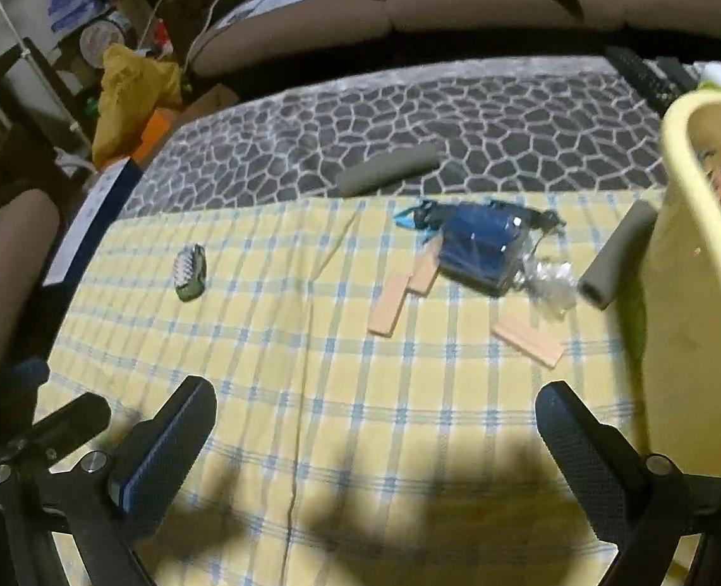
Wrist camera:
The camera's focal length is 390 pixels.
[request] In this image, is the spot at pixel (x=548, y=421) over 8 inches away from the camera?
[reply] no
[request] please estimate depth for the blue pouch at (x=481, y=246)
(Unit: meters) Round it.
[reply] roughly 0.25 meters
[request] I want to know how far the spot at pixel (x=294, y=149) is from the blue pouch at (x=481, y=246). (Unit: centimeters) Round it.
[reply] roughly 27 centimeters
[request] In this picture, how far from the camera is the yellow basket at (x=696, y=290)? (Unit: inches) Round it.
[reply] roughly 5 inches
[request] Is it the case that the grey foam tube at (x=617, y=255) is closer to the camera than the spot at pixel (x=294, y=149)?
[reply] yes
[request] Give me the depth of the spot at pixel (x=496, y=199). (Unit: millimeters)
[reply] roughly 313 millimeters
